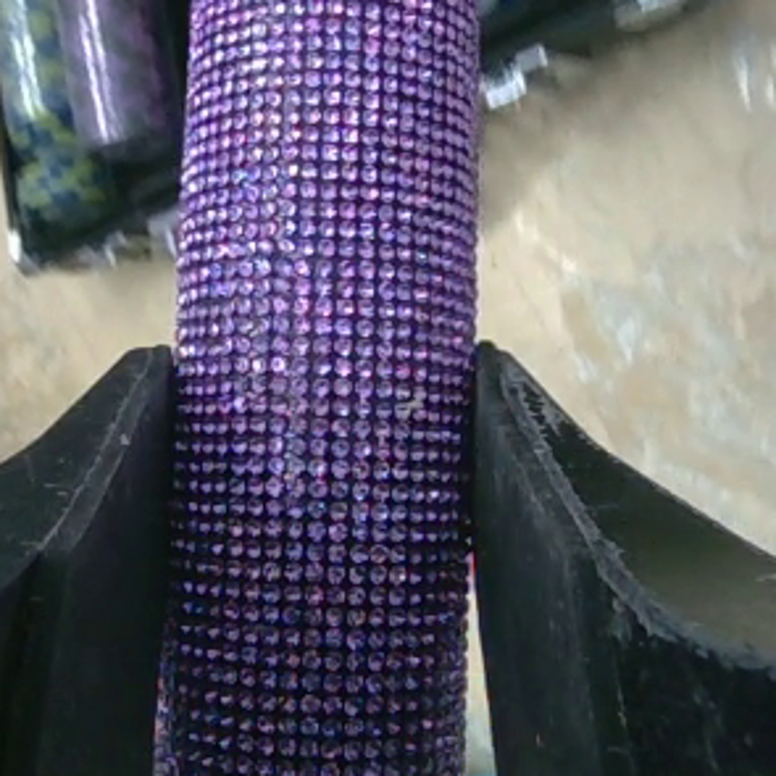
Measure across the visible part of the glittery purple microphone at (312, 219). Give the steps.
Actual span ≈ 3.6 cm
Edges: (180, 215), (474, 225)
Span in the image = √((474 - 180)² + (225 - 215)²) = 294 px
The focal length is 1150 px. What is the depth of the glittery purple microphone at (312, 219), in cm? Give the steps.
Depth = focal length × actual span / span in the image = 1150 × 3.6 / 294 = 14.1 cm
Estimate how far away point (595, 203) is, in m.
0.31
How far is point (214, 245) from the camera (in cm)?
13.5
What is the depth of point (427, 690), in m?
0.13
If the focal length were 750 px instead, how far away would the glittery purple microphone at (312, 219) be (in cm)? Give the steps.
Depth = focal length × actual span / span in the image = 750 × 3.6 / 294 = 9.2 cm
